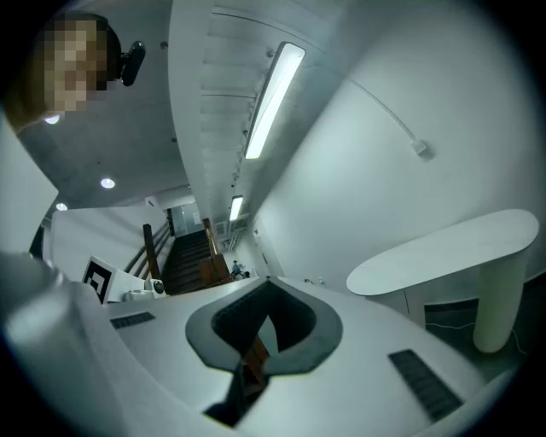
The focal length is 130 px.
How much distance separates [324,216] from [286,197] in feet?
2.577

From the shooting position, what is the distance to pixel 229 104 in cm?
102.3

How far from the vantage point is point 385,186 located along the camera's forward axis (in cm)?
82.5

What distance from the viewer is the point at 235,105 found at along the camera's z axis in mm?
1057

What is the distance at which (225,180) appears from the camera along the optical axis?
2233mm

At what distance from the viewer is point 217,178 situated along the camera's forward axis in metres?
2.079

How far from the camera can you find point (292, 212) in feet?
6.771

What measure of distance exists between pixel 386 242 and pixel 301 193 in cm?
118.2

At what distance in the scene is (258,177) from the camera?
2616 millimetres

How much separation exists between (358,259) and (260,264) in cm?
380.6

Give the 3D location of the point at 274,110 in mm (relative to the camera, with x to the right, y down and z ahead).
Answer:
(12, -947, 962)

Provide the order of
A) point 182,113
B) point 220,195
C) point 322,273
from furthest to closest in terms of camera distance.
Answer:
point 220,195, point 322,273, point 182,113

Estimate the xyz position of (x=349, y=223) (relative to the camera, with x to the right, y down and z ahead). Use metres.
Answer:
(0.792, 0.073, 1.219)

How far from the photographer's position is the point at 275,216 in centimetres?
256.9

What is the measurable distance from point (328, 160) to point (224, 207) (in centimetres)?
278.8

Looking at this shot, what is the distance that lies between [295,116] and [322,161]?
0.738 m

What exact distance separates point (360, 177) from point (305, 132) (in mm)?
851

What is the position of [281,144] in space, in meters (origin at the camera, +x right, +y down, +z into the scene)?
(0.138, -1.090, 1.811)

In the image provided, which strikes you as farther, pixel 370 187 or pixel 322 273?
pixel 322 273

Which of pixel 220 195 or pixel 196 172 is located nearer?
pixel 196 172

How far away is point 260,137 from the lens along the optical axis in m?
1.222

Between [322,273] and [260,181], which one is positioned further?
[260,181]

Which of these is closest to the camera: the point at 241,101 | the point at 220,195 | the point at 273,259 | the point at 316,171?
the point at 241,101
